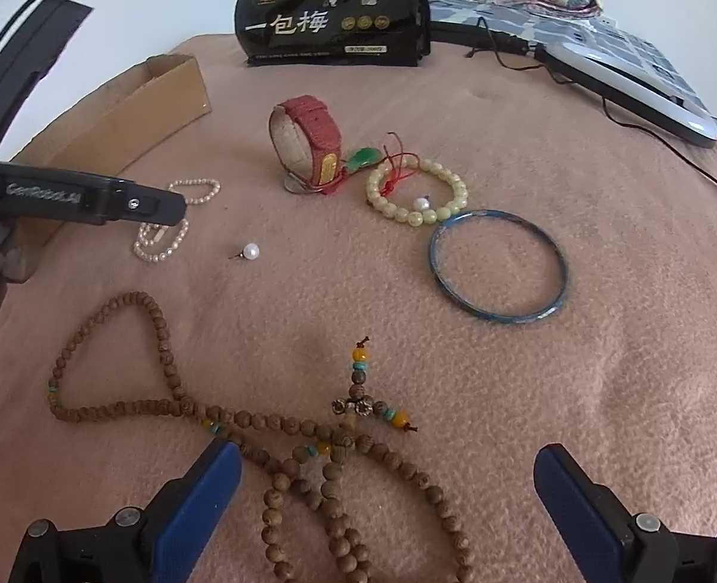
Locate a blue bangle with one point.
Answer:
(498, 272)

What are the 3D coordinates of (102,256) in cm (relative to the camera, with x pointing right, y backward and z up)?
(-17.9, -21.1, 3.0)

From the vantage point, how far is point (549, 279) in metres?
0.163

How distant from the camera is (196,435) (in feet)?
0.439

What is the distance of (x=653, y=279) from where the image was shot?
0.158 metres

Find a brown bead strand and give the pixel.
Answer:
[322, 489]

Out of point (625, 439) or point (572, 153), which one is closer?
point (625, 439)

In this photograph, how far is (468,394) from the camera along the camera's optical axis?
13.5 centimetres

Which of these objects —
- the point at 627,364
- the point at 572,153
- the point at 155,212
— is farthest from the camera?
the point at 572,153

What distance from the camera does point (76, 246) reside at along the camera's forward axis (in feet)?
0.739

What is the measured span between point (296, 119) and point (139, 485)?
19.2cm

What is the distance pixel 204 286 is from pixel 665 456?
23.8 centimetres

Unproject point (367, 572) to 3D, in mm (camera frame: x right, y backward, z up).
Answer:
(1, -96, -93)

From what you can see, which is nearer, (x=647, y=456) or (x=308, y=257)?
(x=647, y=456)

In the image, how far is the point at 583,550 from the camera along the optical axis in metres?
0.060

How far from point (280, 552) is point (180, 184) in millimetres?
244

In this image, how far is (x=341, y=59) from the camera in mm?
365

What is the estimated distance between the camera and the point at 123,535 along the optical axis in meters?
0.054

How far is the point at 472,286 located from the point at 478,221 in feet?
0.148
